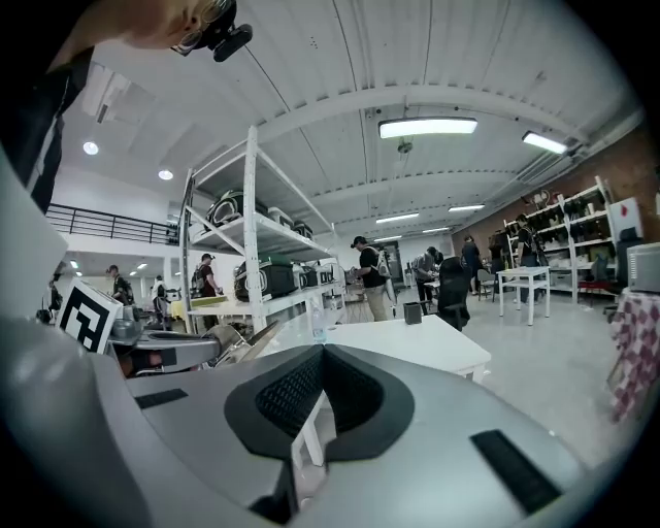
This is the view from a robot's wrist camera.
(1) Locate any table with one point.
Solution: (411, 345)
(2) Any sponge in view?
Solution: No.
